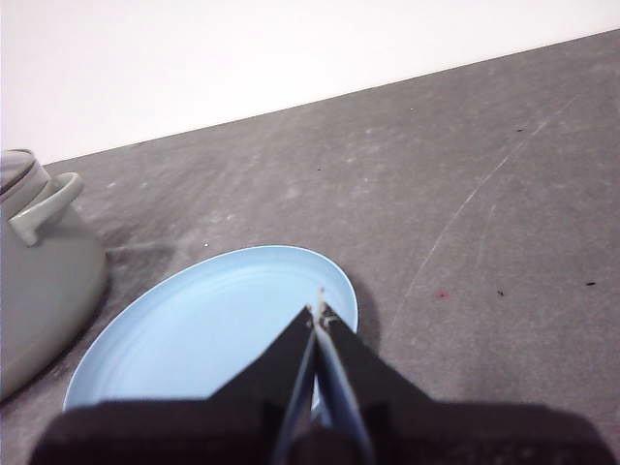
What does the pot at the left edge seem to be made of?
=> It looks like it is made of ceramic or a similar smooth, hard material.
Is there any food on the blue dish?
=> No, no food can be seen on the blue dish.
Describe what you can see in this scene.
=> A light blue, rounded dish lies on a worn, grey-brown surface, with part of a pale pot with a side handle at the left edge. The surface has scratches and a few small specks, and the area behind it is plain and very pale. Dark gripper fingers reach in from the bottom of the view.
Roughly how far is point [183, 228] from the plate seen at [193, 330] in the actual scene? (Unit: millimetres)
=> 194
